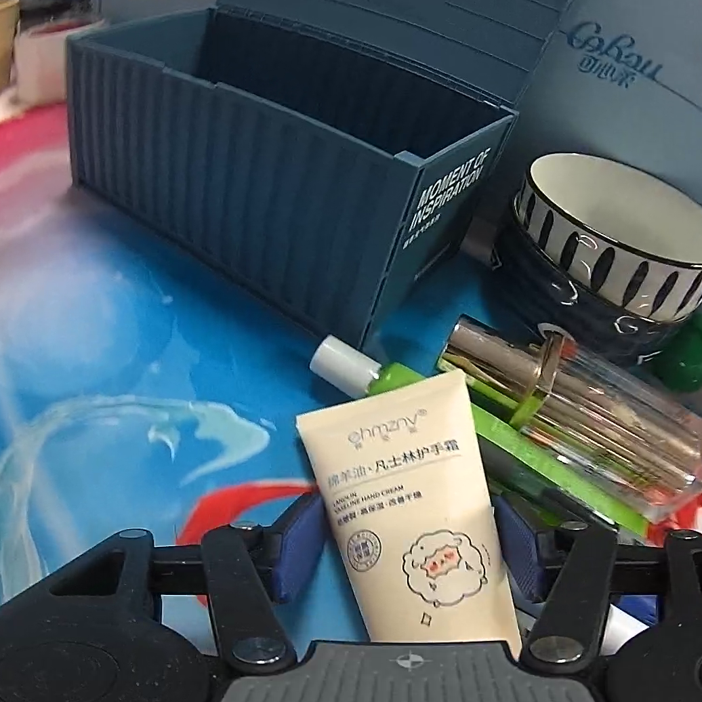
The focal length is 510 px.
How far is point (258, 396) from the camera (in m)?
0.192
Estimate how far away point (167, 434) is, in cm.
17.1
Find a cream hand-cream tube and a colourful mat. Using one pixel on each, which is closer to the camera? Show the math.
Cream hand-cream tube: pixel (408, 502), depth: about 12.7 cm
Colourful mat: pixel (87, 373), depth: about 17.5 cm
Comparison: 12.7 < 17.5
Closer: cream hand-cream tube
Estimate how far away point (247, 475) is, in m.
0.171
